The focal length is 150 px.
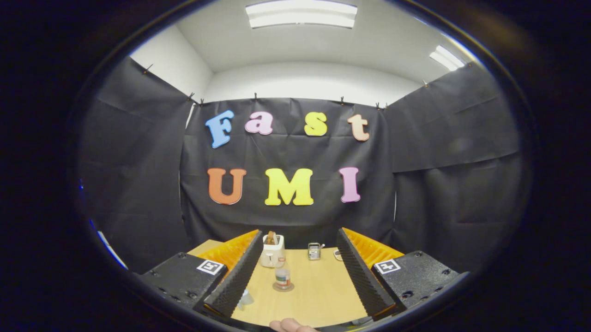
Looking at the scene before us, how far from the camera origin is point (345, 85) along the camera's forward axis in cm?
137.6

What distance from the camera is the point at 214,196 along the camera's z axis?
1019 mm

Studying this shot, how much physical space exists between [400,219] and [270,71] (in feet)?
7.289

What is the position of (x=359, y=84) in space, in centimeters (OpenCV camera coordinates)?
(71.1, -118.3, 139.3)

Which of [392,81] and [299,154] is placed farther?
[392,81]

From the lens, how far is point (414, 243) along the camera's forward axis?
786mm

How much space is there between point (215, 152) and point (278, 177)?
0.578m

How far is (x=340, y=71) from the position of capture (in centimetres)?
143.9

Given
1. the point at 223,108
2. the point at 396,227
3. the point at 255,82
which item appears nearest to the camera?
the point at 396,227

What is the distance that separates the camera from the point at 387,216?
1.067 meters

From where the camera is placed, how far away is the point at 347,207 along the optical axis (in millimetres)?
1070

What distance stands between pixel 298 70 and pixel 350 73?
65.8 centimetres

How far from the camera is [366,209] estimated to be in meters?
1.085

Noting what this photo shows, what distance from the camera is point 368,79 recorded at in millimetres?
1423

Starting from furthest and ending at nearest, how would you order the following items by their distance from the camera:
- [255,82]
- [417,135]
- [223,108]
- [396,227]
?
[255,82]
[223,108]
[396,227]
[417,135]

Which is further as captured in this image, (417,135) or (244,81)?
(244,81)

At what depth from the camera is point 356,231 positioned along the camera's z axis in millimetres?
1041

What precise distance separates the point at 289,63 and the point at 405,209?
221.9cm

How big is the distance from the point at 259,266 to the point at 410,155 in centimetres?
135.7

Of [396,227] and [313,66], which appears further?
[313,66]

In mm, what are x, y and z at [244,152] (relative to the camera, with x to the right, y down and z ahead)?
(-428, -170, 1106)

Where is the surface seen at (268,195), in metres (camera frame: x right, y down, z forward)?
(-0.221, 0.197, 1.052)

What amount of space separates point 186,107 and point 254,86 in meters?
0.765
